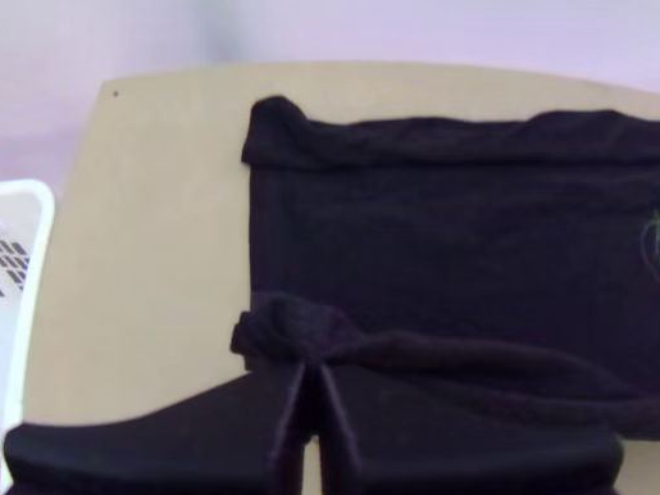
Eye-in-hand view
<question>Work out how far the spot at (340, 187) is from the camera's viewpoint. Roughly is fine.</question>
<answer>37 cm</answer>
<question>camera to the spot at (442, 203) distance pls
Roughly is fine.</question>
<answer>37 cm</answer>
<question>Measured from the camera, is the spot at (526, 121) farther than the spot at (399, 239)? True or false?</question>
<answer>true</answer>
